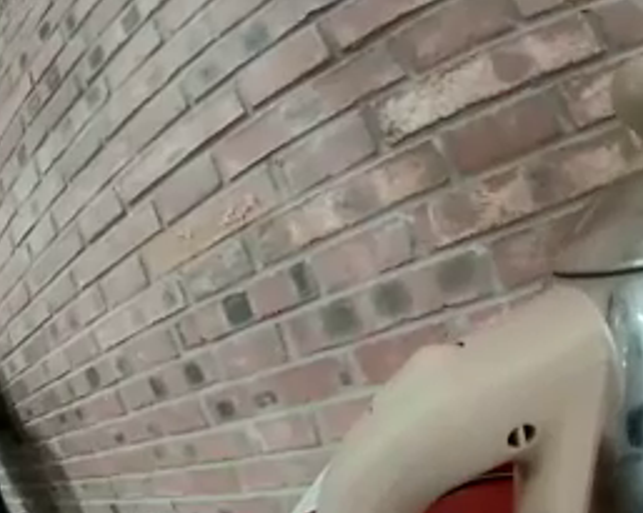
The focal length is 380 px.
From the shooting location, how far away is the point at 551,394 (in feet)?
0.264

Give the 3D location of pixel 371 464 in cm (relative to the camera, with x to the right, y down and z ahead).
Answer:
(1.4, 5.4, 8.9)

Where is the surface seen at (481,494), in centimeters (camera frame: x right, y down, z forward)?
(13.6, 18.8, 25.9)

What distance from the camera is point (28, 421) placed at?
2.430 ft

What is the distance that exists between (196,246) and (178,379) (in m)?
0.206

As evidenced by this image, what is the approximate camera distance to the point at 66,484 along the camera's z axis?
0.710 metres

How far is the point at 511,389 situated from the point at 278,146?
0.400 meters

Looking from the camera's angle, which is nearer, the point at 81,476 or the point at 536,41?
the point at 536,41

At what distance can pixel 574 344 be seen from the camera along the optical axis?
8.2 cm

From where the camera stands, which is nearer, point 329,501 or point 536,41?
point 329,501

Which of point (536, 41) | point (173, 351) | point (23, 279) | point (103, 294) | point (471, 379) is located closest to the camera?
point (471, 379)

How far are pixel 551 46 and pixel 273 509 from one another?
66.7cm

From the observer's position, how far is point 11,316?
0.710 m

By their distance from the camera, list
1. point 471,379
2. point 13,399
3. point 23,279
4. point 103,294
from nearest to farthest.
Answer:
1. point 471,379
2. point 103,294
3. point 23,279
4. point 13,399

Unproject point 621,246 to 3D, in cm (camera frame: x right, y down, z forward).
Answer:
(7.8, -0.6, 8.7)

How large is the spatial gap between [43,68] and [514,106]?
76.4 centimetres

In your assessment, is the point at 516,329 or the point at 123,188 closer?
the point at 516,329

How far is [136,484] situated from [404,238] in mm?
666

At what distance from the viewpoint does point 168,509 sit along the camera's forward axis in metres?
0.568

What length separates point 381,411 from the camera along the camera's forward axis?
96 millimetres

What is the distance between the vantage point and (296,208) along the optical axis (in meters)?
0.436

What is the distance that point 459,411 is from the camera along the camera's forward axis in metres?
0.085

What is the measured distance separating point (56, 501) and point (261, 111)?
1.102m
